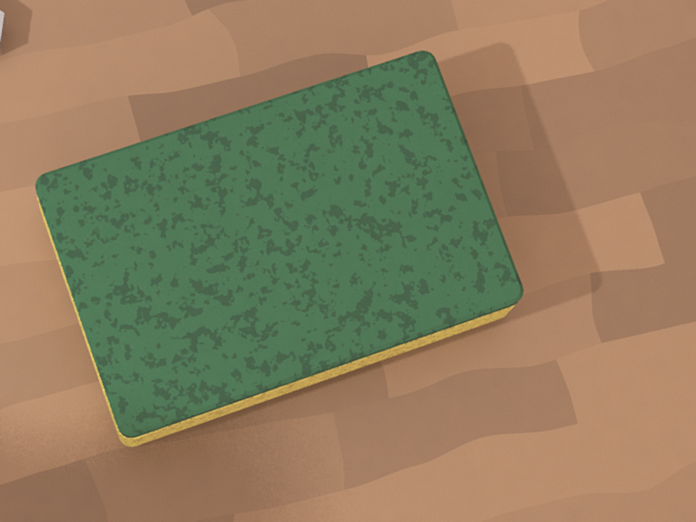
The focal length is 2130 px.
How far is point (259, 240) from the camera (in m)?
0.55
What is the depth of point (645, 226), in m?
0.58
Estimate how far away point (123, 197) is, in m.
0.55
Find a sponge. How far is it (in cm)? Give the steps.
Location: (277, 246)
Opposite edges: (77, 314), (479, 174)
Span in pixels = sqrt((479 - 77)**2 + (314 - 174)**2) = 426 px
Real span ~ 11.0 cm
Depth = focal length * real span / span in pixels = 2130 * 11.0 / 426 = 55.0 cm
